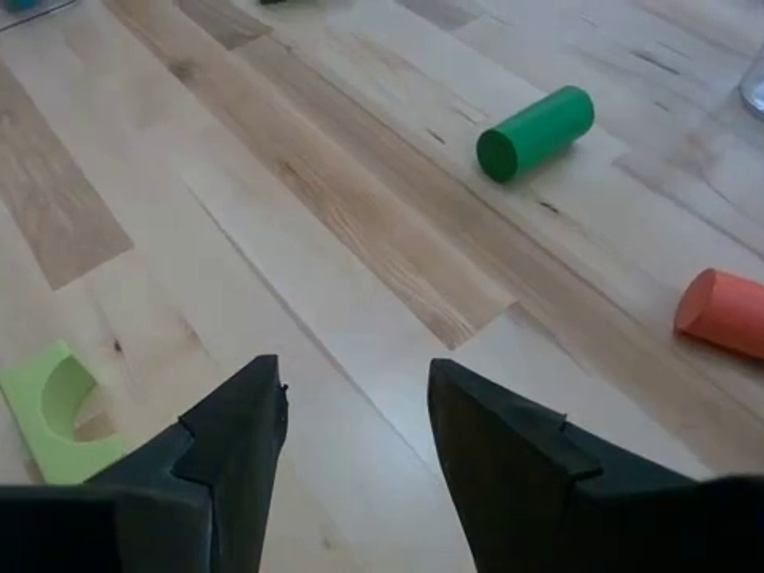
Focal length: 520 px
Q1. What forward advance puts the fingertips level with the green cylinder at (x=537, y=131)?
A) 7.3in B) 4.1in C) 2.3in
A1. A)

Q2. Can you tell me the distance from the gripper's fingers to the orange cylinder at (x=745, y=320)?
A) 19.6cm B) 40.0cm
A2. A)

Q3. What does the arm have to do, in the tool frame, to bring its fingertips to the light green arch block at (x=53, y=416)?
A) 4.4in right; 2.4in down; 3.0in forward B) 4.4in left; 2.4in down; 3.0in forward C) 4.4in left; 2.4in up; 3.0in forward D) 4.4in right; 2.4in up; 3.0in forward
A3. B)

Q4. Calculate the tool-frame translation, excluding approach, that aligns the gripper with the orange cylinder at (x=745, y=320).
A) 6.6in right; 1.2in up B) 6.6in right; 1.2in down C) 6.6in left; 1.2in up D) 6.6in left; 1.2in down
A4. B)

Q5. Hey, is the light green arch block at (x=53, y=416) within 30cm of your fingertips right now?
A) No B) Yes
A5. B)

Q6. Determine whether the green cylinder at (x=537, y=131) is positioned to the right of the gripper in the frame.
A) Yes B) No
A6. A)

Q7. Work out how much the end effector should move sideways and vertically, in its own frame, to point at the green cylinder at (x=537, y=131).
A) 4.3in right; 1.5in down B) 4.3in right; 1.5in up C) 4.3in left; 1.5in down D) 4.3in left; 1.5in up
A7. B)

